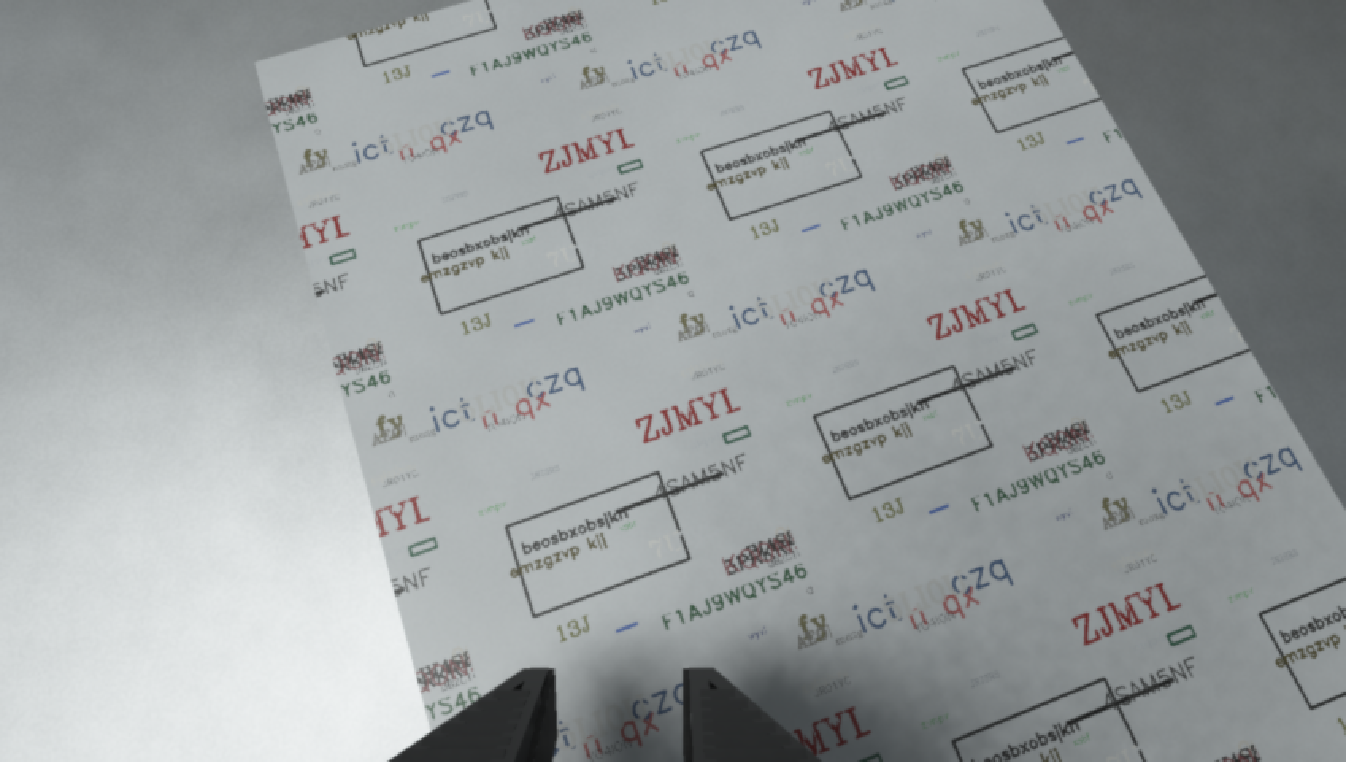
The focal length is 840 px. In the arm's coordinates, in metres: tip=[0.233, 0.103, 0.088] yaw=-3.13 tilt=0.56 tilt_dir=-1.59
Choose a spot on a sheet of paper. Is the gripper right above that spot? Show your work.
Sheet of paper: at (803, 386)
Spot straight below the gripper: (625, 692)
Gap right in the picture ≈ 0.042 m
Gap up in the picture ≈ 0.069 m
Picture right, in the arm's axes = (cos(yaw), sin(yaw)) = (cos(-3.13), sin(-3.13)) = (-1.000, -0.012)
Picture up, in the arm's axes = (-sin(yaw), cos(yaw)) = (0.012, -1.000)
Move = gap right * picture right + gap up * picture up = 0.042 * (-1.000, -0.012) + 0.069 * (0.012, -1.000) = (-0.041, -0.070) m
New position = tip + move = (0.233, 0.103) + (-0.041, -0.070) = (0.192, 0.033) m
Length of the move = sqrt((-0.041)^2 + (-0.070)^2) = 0.081 m
Lined up (within 0.02 m)? 0.081 >= 0.02, so no
